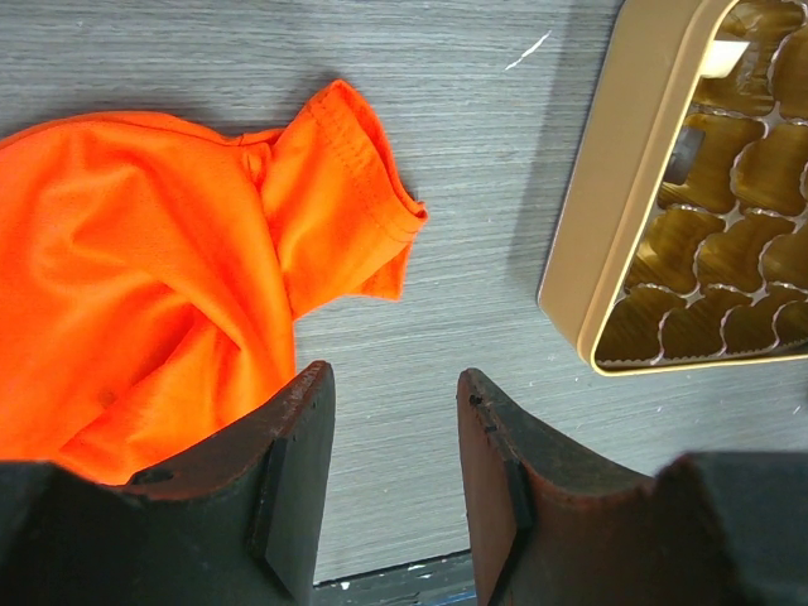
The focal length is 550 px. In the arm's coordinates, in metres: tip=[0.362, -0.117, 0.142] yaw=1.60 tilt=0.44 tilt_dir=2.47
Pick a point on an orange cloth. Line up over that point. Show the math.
Orange cloth: at (102, 264)
Going straight down, the gripper lands at: (326, 229)
Offset right in the picture ≈ -0.091 m
Offset up in the picture ≈ -0.005 m
Picture right, in the arm's axes = (cos(yaw), sin(yaw)) = (cos(1.60), sin(1.60)) = (-0.029, 1.000)
Picture up, in the arm's axes = (-sin(yaw), cos(yaw)) = (-1.000, -0.029)
Move = offset right × picture right + offset up × picture up = -0.091 × (-0.029, 1.000) + (-0.005) × (-1.000, -0.029) = (0.008, -0.091) m
Goal = tip + move = (0.362, -0.117) + (0.008, -0.091) = (0.370, -0.208) m
Distance to move = √(0.008² + (-0.091)²) = 0.091 m
Lined up to begin with (within 0.02 m)? 0.091 ≥ 0.02, so no
